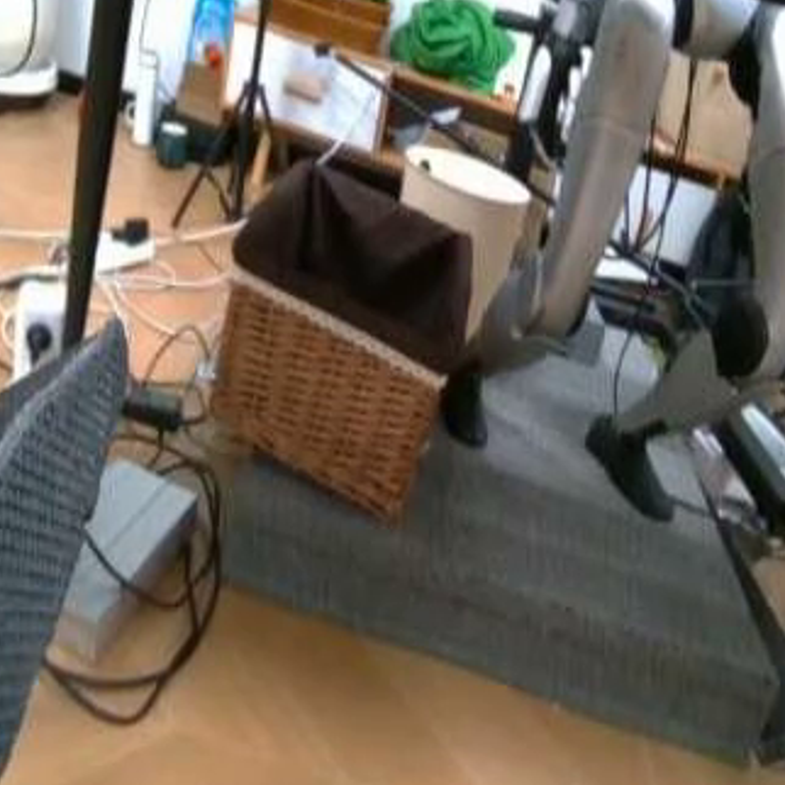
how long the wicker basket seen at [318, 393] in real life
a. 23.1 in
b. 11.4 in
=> b.
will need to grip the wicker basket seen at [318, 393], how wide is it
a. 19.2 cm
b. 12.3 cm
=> a.
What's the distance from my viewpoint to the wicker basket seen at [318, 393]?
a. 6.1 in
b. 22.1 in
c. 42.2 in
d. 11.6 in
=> c.
